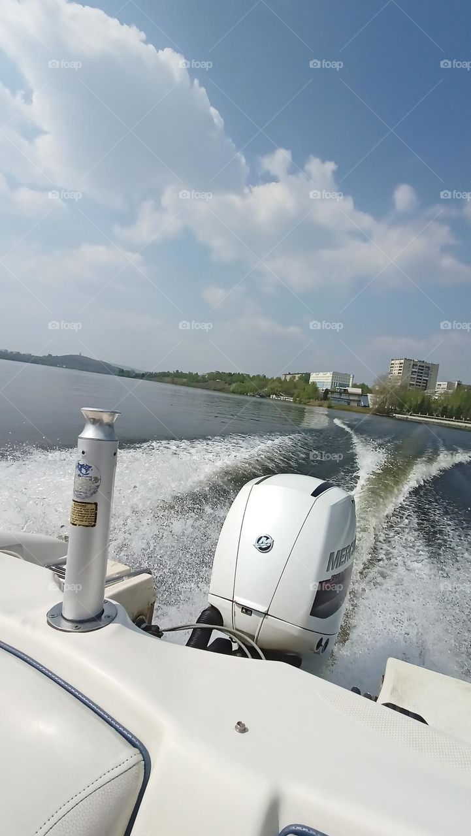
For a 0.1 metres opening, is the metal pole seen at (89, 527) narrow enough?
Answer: yes
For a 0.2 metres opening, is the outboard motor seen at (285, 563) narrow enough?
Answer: no
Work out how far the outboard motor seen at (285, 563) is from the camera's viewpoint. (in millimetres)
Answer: 1572 millimetres
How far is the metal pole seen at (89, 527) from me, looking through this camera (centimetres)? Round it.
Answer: 103 centimetres
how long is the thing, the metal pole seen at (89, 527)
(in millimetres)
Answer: 455 millimetres
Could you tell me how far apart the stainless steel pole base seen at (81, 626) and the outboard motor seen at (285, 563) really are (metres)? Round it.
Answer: 0.72 metres
